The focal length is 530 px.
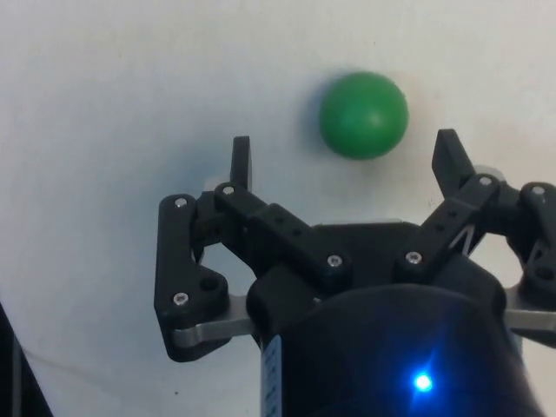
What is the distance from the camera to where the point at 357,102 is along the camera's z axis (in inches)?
9.83

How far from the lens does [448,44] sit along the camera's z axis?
0.265 metres

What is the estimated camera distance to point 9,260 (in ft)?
1.225

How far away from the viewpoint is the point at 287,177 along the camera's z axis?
1.047 feet

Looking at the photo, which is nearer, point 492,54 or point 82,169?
point 492,54

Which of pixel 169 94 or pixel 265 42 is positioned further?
pixel 169 94

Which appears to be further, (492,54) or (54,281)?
(54,281)

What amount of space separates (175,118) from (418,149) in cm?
13.9

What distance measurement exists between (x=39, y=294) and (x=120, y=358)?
0.284 feet

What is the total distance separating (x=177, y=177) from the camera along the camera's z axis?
32.3 cm

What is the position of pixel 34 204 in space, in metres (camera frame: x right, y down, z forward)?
(-0.157, -0.009, 0.341)

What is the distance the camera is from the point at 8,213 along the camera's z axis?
34.7 centimetres

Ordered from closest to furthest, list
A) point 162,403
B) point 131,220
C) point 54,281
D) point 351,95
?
point 351,95, point 131,220, point 54,281, point 162,403

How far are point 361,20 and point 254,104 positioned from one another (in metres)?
0.071

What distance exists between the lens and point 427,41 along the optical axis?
265 mm

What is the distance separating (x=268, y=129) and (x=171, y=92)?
5.6 centimetres

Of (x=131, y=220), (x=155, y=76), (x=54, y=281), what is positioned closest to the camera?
(x=155, y=76)

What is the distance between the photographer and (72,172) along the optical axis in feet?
1.065

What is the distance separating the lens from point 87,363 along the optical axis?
1.457ft

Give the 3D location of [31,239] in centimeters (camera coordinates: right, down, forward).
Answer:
(-16.8, 1.5, 36.0)

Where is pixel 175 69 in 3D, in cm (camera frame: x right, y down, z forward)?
(-5.5, -7.9, 28.0)

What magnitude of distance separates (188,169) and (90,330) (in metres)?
0.179
